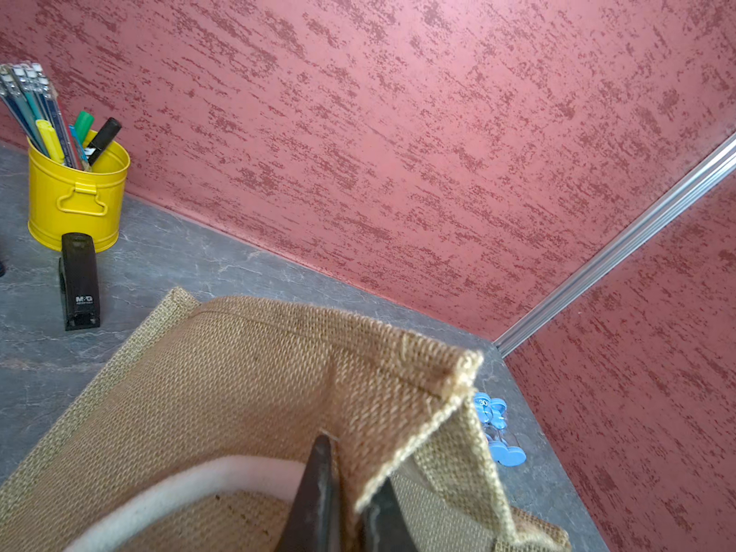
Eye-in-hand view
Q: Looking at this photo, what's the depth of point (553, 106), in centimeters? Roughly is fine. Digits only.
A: 54
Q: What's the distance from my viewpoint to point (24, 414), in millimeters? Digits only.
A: 244
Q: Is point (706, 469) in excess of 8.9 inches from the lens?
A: yes
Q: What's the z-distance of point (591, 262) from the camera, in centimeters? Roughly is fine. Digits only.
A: 79
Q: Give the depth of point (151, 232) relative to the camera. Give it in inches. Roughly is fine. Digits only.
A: 18
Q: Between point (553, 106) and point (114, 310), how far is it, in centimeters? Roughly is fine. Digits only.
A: 71
